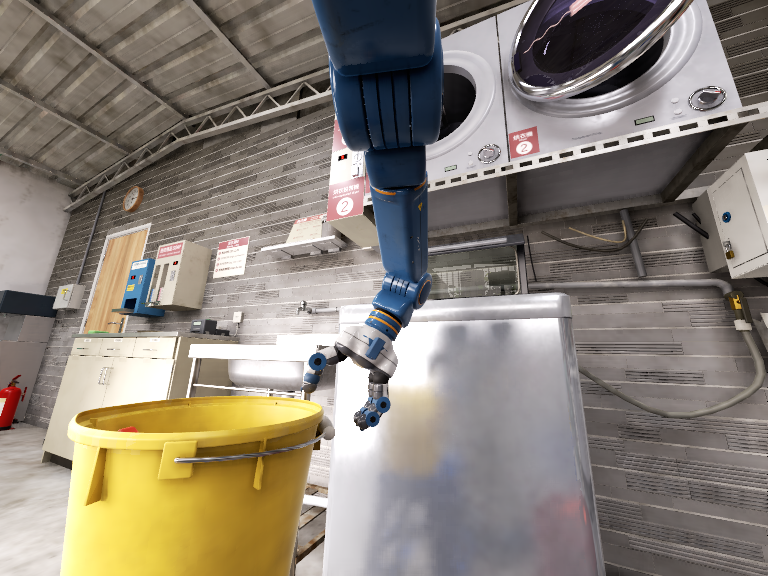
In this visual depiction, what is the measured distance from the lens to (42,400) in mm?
2999

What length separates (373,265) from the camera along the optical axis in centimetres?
169.0

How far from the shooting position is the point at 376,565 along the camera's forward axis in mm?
608

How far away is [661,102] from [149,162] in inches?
164.81

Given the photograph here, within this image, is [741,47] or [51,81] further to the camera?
[51,81]

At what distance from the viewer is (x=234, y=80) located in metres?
2.517

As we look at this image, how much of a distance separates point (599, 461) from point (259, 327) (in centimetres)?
191.3

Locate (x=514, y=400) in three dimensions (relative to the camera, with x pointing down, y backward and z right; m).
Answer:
(0.225, -0.574, 0.261)

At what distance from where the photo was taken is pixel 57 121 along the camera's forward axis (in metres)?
2.987

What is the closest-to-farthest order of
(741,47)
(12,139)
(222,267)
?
1. (741,47)
2. (222,267)
3. (12,139)

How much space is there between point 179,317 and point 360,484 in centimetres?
235.5

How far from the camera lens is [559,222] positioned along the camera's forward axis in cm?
132.4

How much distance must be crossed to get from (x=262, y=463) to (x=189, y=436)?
7.4 centimetres

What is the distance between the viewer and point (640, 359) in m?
1.092

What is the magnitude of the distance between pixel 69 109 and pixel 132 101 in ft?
2.155

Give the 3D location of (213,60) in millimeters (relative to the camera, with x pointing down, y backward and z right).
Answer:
(-1866, -2352, -1398)

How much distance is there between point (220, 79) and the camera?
2.550 m

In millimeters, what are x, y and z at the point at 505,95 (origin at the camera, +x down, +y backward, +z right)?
(-719, -1072, 454)

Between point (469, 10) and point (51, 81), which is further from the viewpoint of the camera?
point (51, 81)

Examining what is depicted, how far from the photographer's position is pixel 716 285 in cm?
103.6

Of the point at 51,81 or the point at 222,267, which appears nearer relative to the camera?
the point at 222,267

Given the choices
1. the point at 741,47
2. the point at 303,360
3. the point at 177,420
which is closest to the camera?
the point at 177,420

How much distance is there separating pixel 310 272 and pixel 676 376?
5.926ft
